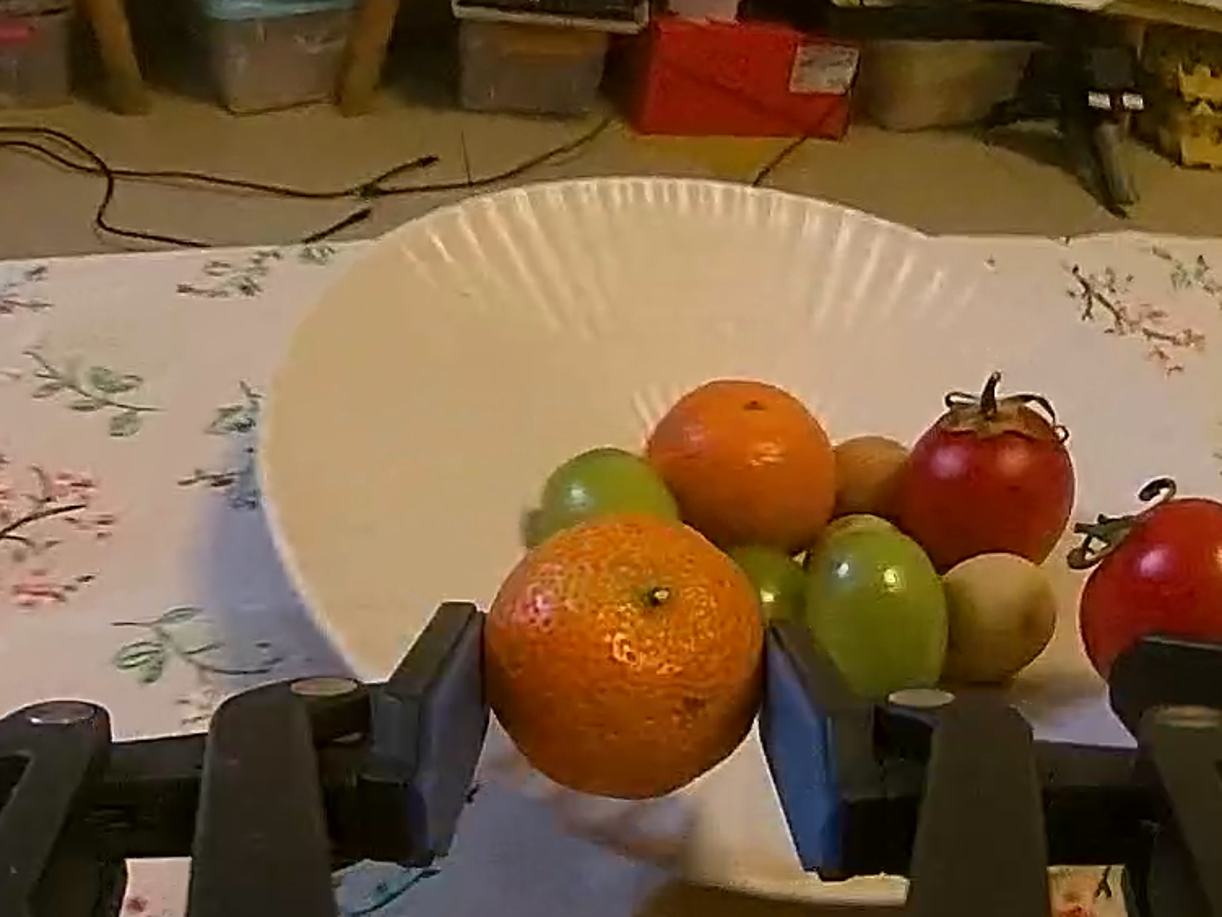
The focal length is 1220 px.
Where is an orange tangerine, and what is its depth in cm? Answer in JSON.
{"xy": [626, 656], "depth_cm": 13.5}
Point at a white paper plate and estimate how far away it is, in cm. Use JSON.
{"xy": [496, 290], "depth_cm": 28.5}
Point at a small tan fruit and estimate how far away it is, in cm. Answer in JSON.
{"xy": [1000, 623], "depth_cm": 21.7}
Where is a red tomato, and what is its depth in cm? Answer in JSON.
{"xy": [987, 480], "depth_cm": 23.3}
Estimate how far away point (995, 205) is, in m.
1.166
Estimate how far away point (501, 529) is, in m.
0.243
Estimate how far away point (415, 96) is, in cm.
117.7
